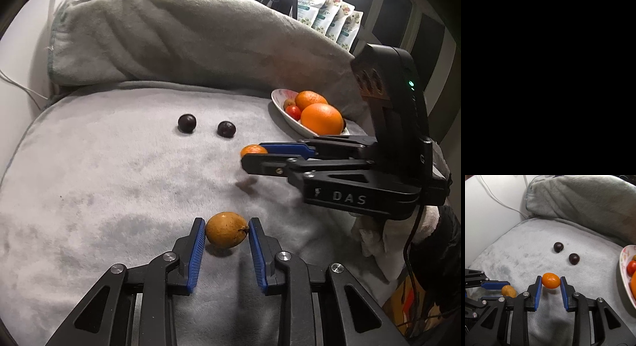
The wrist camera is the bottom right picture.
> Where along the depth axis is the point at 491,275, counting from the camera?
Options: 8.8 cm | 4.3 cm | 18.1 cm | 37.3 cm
18.1 cm
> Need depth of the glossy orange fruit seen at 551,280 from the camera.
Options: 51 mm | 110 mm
110 mm
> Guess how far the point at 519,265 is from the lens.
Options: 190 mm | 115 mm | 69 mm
190 mm
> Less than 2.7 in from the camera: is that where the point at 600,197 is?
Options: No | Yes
No
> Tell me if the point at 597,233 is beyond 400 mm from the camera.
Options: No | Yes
No
